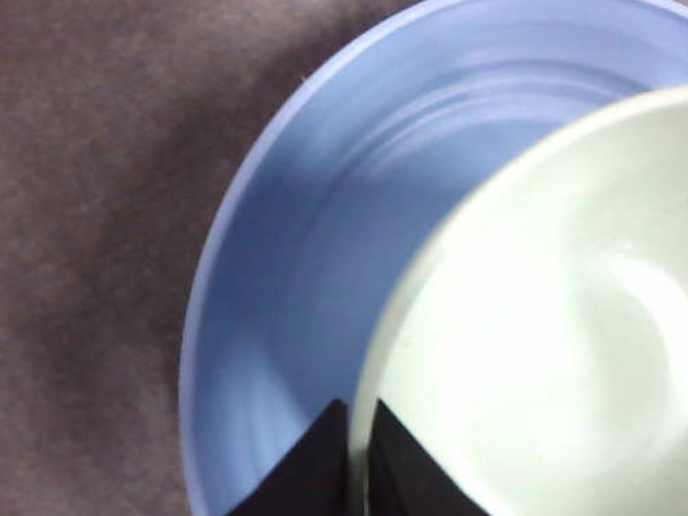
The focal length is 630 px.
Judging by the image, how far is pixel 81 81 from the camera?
0.160m

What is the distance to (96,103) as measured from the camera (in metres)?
0.160

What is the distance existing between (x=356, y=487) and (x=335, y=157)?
0.086 m

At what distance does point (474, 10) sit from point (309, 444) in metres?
0.116

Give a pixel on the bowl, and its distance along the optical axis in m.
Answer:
(599, 349), 0.161 m

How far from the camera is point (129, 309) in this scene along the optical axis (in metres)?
0.158

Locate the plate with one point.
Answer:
(307, 252)

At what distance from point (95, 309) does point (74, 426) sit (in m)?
0.028

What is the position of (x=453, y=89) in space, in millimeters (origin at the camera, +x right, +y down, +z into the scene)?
(30, -46, 171)

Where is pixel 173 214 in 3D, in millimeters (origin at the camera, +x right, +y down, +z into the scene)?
(-43, -11, 162)

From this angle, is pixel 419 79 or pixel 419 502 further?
pixel 419 79

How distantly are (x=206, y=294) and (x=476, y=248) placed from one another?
0.060 meters

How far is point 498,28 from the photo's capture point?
0.166 metres

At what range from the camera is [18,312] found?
0.152 meters

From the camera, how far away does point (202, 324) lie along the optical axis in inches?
5.42

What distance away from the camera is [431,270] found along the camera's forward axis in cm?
9.8

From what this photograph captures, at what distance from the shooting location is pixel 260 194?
0.473 feet

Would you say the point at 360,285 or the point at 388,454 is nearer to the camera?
the point at 388,454
